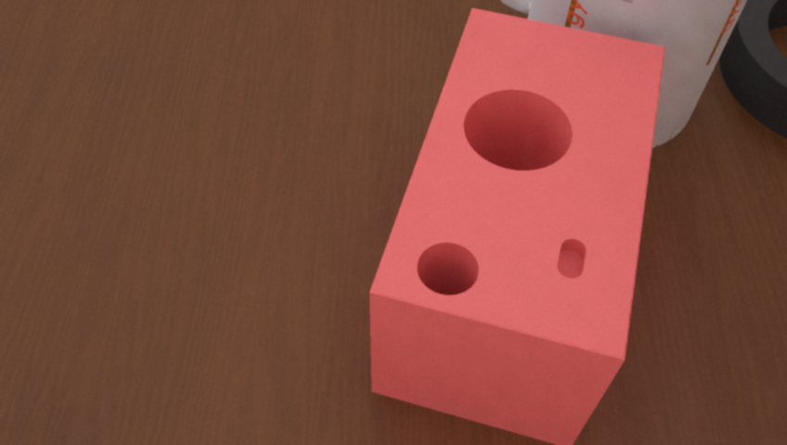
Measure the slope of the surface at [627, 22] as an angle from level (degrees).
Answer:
90
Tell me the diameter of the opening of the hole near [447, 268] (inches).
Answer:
0.7
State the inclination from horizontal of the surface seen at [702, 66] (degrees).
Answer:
90
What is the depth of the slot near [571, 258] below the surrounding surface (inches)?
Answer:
0.2
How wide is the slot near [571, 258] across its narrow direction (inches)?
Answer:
0.3
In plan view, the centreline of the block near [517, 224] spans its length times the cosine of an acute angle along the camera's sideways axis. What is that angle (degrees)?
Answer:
74
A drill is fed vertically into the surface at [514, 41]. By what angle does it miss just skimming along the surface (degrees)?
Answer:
90
